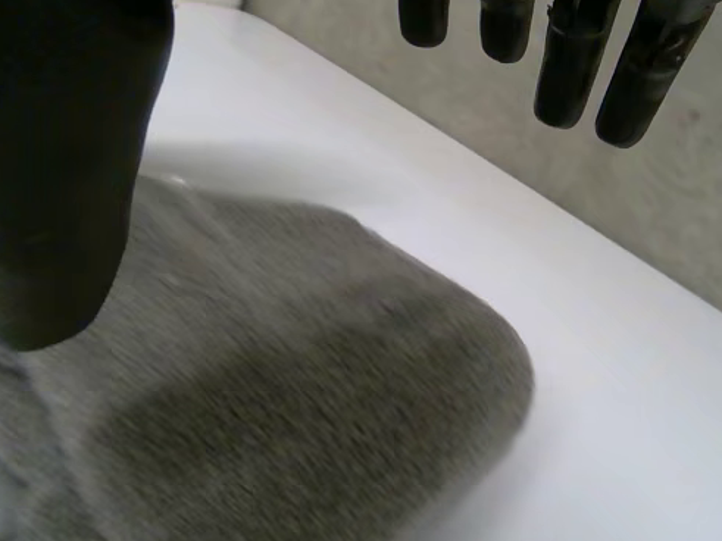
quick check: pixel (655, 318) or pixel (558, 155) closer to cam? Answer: pixel (655, 318)
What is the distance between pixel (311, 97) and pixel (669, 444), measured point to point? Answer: 0.533 m
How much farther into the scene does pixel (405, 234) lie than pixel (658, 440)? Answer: 0.113 m
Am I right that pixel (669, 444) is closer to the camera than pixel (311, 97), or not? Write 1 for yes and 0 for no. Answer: 1
